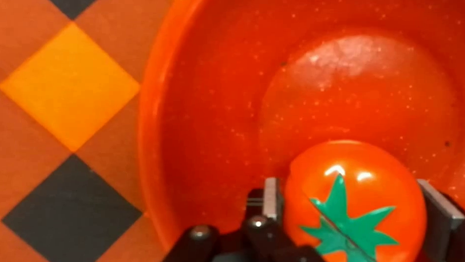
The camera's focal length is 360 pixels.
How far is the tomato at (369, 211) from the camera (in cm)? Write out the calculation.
True size: about 5.6 cm
Opposite edges: (284, 202), (426, 217)
Size in the image = sqrt((426 - 284)^2 + (217 - 202)^2) = 143 px
Depth = focal length * true size / size in the image = 360 * 5.6 / 143 = 14.1 cm
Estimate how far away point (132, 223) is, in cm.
16.4
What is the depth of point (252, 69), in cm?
15.5
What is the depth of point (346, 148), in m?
0.148
